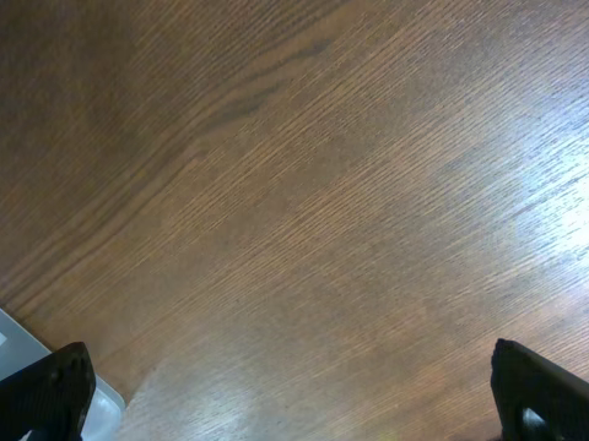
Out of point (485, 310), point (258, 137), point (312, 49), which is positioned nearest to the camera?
point (312, 49)

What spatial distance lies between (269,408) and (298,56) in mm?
268

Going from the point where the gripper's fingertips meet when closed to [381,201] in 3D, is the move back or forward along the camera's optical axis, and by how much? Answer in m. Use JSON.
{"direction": "forward", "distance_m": 0.159}

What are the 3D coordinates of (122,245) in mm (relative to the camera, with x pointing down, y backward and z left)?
(18, -282, 124)

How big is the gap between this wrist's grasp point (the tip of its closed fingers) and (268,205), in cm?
17.3

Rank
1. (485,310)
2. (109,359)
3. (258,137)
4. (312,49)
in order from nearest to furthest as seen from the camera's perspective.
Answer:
1. (312,49)
2. (258,137)
3. (485,310)
4. (109,359)

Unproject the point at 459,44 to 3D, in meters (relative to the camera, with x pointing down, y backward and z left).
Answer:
(-0.096, -0.219, -0.090)

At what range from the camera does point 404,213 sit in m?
0.26

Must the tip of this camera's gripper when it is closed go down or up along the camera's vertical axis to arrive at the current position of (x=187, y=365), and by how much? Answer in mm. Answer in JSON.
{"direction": "down", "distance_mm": 82}

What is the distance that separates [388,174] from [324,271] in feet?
0.26

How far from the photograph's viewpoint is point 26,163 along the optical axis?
0.27 meters

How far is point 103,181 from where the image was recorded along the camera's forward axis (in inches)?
10.45

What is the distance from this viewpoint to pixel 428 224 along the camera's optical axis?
0.844 ft

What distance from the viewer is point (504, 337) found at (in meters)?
0.28

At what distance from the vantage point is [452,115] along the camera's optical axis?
232mm

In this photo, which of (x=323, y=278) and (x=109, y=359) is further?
(x=109, y=359)

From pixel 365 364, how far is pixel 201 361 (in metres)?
0.13

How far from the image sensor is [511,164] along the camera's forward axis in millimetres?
240

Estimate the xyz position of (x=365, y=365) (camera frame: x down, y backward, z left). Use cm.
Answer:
(11.0, -30.2, -5.3)

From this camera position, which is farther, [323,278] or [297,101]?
[323,278]

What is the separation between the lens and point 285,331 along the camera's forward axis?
11.67 inches

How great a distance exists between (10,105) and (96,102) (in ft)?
0.20

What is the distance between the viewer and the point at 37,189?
0.27 m

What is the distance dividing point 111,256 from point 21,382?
8.98 inches

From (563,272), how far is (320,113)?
0.19 m

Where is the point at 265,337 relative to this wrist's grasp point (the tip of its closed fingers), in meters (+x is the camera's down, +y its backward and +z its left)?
(0.054, -0.206, 0.019)

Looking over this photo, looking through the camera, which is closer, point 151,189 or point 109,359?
point 151,189
